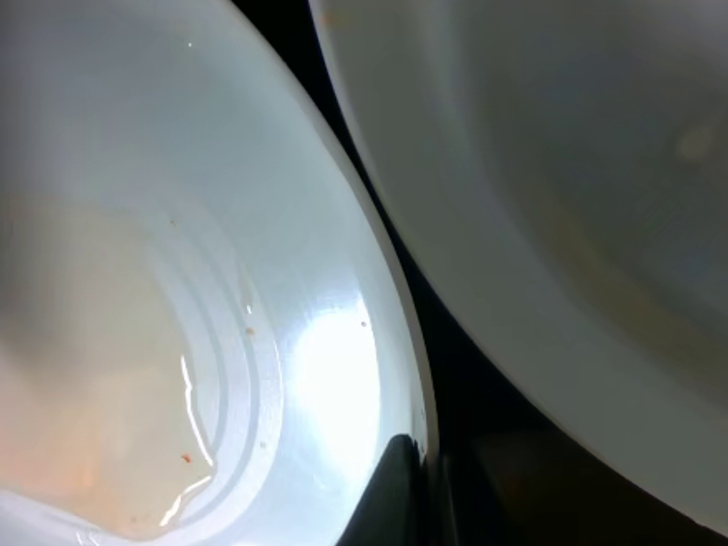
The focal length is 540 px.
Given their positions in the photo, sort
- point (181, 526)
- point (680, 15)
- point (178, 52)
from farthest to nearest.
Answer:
point (181, 526) → point (178, 52) → point (680, 15)

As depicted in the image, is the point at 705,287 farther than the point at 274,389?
No

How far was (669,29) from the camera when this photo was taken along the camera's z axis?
2.88 inches

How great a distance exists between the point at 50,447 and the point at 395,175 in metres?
0.106

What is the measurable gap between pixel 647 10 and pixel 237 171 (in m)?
0.070

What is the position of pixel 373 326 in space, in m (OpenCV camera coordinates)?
(0.002, 0.009, 0.094)

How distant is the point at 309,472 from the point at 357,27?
8.3cm

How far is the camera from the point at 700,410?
0.274 ft

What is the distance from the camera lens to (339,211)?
0.299 ft

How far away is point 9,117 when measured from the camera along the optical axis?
0.362 ft

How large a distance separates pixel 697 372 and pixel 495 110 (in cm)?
5.4

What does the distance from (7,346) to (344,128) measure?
0.093m

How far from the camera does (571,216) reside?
8.4cm

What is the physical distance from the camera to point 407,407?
9.6cm

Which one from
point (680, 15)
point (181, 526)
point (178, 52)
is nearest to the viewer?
point (680, 15)

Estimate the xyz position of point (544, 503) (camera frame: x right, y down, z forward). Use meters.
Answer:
(0.036, 0.046, 0.103)

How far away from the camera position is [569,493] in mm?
100

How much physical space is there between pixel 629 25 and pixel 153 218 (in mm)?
88

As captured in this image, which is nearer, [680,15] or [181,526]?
[680,15]

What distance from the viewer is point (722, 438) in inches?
3.26

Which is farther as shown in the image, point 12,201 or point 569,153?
point 12,201

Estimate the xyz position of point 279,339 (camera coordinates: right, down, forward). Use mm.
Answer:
(-16, 13, 103)

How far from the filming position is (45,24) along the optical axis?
100 mm
